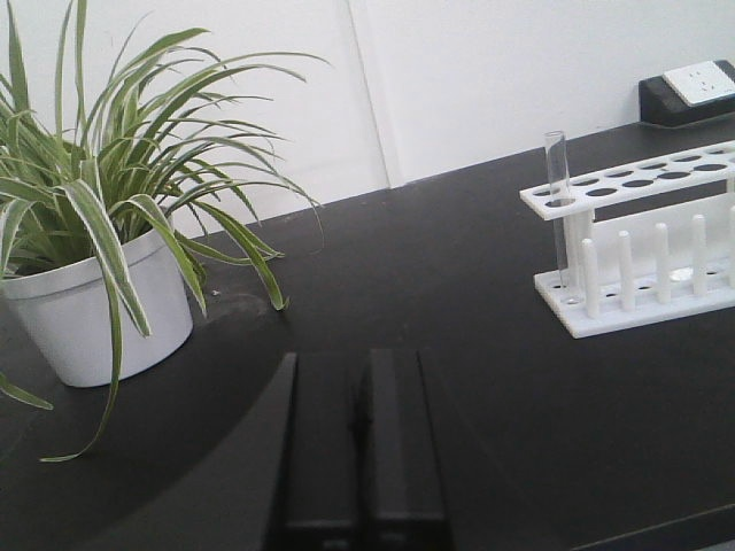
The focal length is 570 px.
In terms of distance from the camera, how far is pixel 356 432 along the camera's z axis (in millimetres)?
93

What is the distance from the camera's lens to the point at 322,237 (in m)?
0.80

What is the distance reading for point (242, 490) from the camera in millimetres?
74

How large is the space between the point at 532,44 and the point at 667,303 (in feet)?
1.98

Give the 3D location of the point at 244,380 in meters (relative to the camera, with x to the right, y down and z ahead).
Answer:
(-0.098, 0.111, 0.493)

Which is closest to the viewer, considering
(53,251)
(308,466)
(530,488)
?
(308,466)

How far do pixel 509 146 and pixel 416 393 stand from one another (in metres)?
0.93

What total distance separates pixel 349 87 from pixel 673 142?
1.588 feet

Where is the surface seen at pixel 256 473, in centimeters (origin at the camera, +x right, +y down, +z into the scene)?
(-1.4, 3.0, 7.8)

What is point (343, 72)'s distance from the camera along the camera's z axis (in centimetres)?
89.4

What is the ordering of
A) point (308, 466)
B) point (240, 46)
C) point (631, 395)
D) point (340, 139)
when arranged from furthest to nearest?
1. point (340, 139)
2. point (240, 46)
3. point (631, 395)
4. point (308, 466)

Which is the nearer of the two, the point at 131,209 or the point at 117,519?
the point at 117,519

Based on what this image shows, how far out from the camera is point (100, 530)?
36.5 cm

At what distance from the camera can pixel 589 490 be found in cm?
30.6

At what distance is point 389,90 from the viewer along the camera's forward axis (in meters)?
0.91

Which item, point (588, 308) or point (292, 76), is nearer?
point (588, 308)

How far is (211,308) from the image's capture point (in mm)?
653

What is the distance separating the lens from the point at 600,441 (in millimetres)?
336

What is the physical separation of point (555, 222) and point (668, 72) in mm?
625

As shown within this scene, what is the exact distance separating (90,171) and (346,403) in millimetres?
421

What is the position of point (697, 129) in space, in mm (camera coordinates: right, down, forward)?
(508, -185, 859)

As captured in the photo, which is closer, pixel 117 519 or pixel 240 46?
pixel 117 519

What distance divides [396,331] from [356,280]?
0.436 ft
